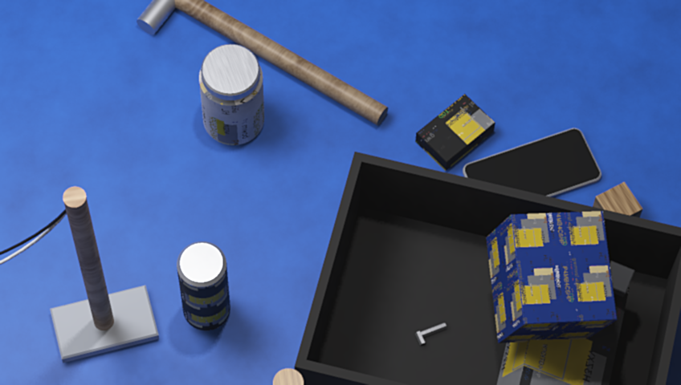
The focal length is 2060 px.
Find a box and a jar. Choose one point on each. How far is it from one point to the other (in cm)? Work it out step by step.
Box: pixel (551, 277), depth ≈ 212.4 cm
Jar: pixel (232, 95), depth ≈ 228.4 cm
Gap across the image ≈ 39.0 cm
Depth gap = 228.4 - 212.4 = 16.0 cm
Distance = √(gap across the image² + depth gap²) = √(39.0² + 16.0²) = 42.2 cm
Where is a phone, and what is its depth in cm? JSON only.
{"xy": [540, 165], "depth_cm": 238.0}
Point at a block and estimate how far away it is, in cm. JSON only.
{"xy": [620, 277], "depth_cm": 221.9}
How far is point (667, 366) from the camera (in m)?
2.16
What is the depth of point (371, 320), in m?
2.30
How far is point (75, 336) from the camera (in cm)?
227.3
